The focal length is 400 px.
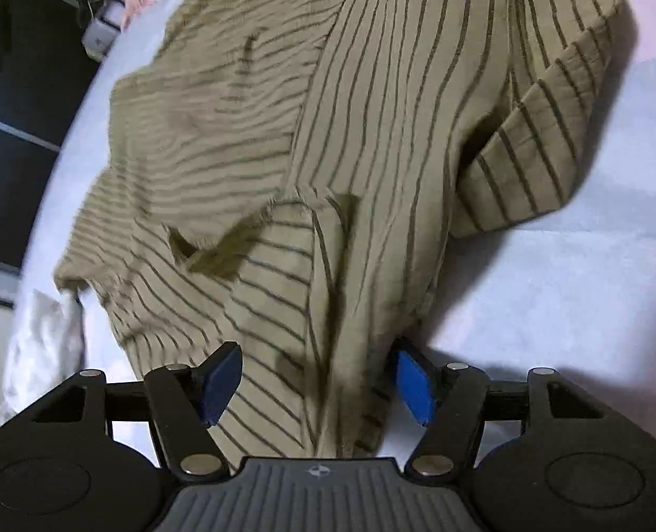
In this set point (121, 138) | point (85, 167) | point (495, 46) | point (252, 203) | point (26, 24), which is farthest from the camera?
point (26, 24)

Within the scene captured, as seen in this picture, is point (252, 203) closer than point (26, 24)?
Yes

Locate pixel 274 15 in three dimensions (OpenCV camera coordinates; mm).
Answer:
(-46, -219, 294)

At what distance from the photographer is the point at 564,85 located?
0.111m

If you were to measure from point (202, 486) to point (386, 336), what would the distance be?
9.8cm

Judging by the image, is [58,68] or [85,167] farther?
[58,68]

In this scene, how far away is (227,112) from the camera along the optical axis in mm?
296

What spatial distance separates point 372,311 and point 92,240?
1.352 feet

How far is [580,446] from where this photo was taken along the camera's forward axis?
0.059 m

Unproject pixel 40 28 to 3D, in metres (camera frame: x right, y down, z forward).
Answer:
(-1.737, -1.435, 1.589)

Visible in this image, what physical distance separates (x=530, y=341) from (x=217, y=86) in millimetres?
316

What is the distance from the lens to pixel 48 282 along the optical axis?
73.2 cm

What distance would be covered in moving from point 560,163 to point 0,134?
2626mm

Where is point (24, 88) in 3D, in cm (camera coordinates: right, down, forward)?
(-179.9, -105.1, 165.5)

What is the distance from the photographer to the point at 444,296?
155 mm

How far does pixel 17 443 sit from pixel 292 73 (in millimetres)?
257

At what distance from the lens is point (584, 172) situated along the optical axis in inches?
4.90

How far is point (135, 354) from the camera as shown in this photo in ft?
0.888

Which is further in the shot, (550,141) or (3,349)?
(3,349)

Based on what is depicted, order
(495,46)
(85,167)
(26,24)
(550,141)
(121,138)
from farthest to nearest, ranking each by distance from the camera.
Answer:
(26,24)
(85,167)
(121,138)
(495,46)
(550,141)

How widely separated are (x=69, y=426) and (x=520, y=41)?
20.7 centimetres

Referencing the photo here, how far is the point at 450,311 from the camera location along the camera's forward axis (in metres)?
0.151

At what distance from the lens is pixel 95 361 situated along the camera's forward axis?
37.5cm
